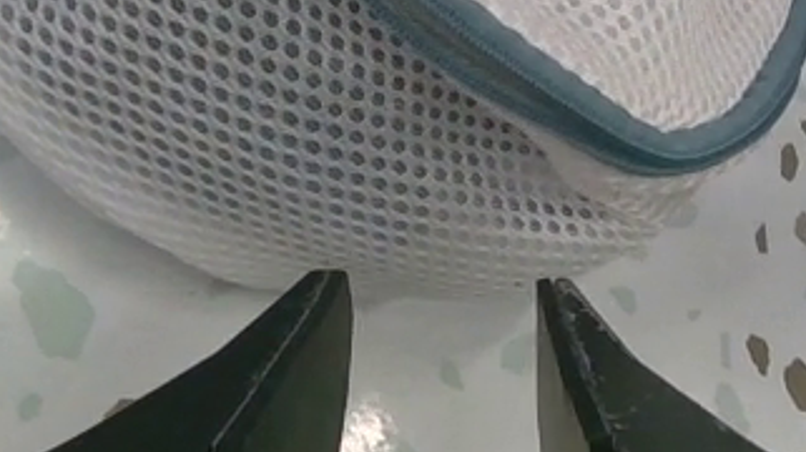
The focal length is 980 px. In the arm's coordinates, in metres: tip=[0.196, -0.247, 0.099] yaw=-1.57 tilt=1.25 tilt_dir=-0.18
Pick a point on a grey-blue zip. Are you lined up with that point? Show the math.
Grey-blue zip: at (443, 23)
Going straight down, the gripper lands at: (265, 368)
Error right in the picture ≈ -0.005 m, after correcting for the viewing angle (in raw pixels, the point is right of the landing spot)
Error up in the picture ≈ 0.042 m
Picture right, in the arm's axes = (cos(yaw), sin(yaw)) = (cos(-1.57), sin(-1.57)) = (0.001, -1.000)
Picture up, in the arm's axes = (-sin(yaw), cos(yaw)) = (1.000, 0.001)
Move = error right * picture right + error up * picture up = -0.005 * (0.001, -1.000) + 0.042 * (1.000, 0.001) = (0.042, 0.005) m
Goal = tip + move = (0.196, -0.247) + (0.042, 0.005) = (0.238, -0.242) m
Length of the move = sqrt(0.042^2 + 0.005^2) = 0.042 m
Lined up (within 0.02 m)? 0.042 >= 0.02, so no
